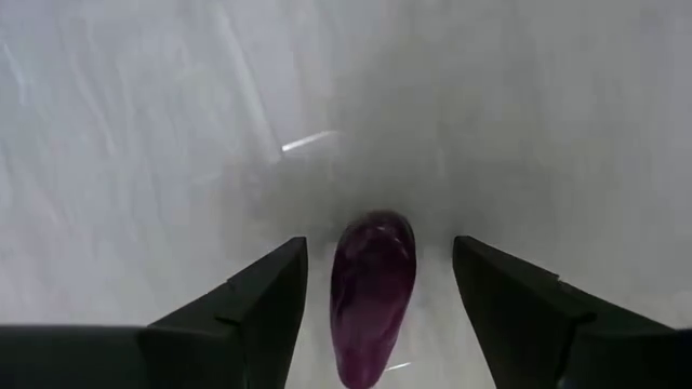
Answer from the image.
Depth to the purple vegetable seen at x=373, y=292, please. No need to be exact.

~0.09 meters

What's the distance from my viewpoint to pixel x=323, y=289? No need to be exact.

~0.11 meters

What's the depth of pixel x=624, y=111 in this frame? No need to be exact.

~0.09 meters

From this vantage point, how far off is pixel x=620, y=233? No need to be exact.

~0.10 meters

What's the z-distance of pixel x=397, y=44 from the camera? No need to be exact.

~0.09 meters

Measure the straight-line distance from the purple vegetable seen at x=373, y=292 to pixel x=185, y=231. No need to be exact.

~0.06 meters

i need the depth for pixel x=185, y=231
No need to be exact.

~0.11 meters

